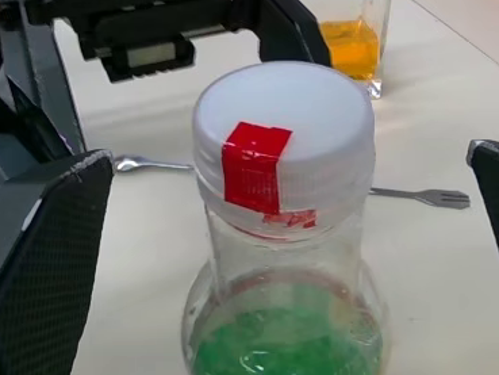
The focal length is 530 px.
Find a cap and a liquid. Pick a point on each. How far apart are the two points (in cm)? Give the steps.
Cap: pixel (283, 127), depth ≈ 9.2 cm
Liquid: pixel (352, 41), depth ≈ 41.2 cm
Difference across the image ≈ 9.8 cm
Depth difference = 41.2 - 9.2 = 32.0 cm
Total distance = sqrt(difference across the image^2 + depth difference^2) = sqrt(9.8^2 + 32.0^2) = 33.5 cm
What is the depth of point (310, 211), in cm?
9.1
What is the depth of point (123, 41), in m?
0.20
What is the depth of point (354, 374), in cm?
13.9
